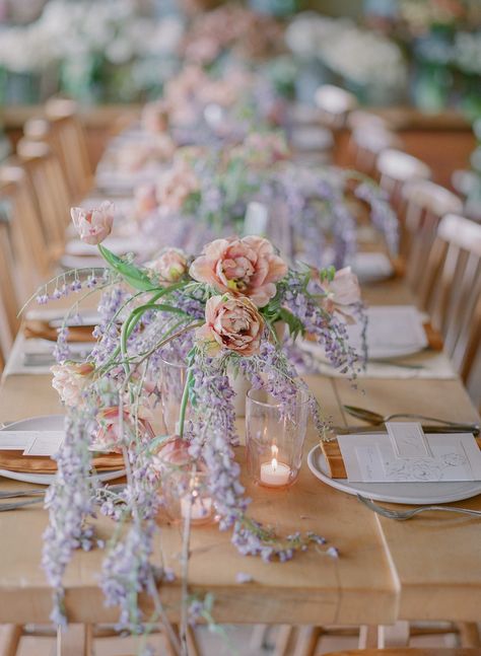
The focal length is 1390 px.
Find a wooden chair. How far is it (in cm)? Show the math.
Pixel: (47, 192)
Edge pixels: (33, 141), (60, 254)
Span in the image = √((60 − 33)² + (254 − 141)²) = 116 px
True span ≈ 33.3 cm
Distance = focal length × true span / span in the image = 1390 × 33.3 / 116 = 399.0 cm
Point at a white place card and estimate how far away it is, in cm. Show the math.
Pixel: (390, 331)
Edge pixels: (348, 335), (422, 326)
Span in the image = √((422 − 348)² + (335 − 326)²) = 75 px
True span ≈ 14.0 cm
Distance = focal length × true span / span in the image = 1390 × 14.0 / 75 = 259.5 cm
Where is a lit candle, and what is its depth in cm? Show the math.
Pixel: (275, 470)
Edge pixels: (273, 444), (276, 486)
Span in the image = √((276 − 273)² + (486 − 444)²) = 42 px
True span ≈ 5.9 cm
Distance = focal length × true span / span in the image = 1390 × 5.9 / 42 = 195.3 cm
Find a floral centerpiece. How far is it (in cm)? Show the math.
Pixel: (206, 438)
Edge pixels: (60, 621), (255, 237)
Span in the image = √((255 − 60)² + (621 − 237)²) = 431 px
True span ≈ 57.0 cm
Distance = focal length × true span / span in the image = 1390 × 57.0 / 431 = 183.8 cm
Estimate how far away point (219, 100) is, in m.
4.583
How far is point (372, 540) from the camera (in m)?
1.842
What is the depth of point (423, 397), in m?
2.311
